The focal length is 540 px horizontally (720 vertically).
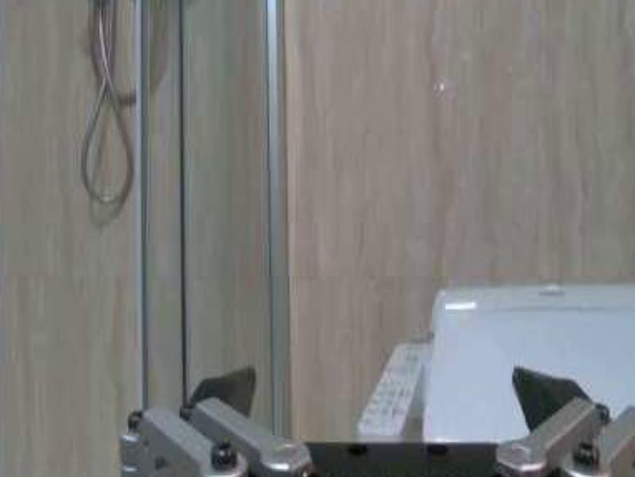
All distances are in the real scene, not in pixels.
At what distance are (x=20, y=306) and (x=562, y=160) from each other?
1455mm

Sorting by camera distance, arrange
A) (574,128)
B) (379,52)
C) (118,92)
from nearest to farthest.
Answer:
(574,128)
(379,52)
(118,92)

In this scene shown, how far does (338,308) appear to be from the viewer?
1316mm

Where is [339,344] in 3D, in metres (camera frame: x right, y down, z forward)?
(0.056, 0.191, 1.317)

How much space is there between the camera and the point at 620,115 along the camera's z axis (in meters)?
1.122

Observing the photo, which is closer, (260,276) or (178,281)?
(178,281)

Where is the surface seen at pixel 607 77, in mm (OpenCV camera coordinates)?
(633, -263, 1128)

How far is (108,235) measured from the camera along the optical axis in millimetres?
1498

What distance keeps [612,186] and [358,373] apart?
655 millimetres

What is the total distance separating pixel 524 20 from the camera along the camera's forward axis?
1178mm

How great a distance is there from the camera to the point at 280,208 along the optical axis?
1.334 meters

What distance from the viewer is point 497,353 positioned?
32.36 inches

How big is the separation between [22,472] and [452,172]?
52.41 inches

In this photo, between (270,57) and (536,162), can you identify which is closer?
(536,162)

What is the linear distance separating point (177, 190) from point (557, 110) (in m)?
0.815

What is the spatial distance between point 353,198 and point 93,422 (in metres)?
0.845

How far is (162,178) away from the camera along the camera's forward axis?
0.968 m

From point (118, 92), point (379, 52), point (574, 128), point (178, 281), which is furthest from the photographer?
point (118, 92)

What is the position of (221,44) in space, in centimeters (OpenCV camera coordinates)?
(-19.6, -30.2, 112.6)

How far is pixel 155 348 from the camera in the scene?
96.2 centimetres

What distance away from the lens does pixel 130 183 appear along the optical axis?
1.459 metres

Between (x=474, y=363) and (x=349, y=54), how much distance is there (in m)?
0.698

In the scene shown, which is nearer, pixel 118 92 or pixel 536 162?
pixel 536 162
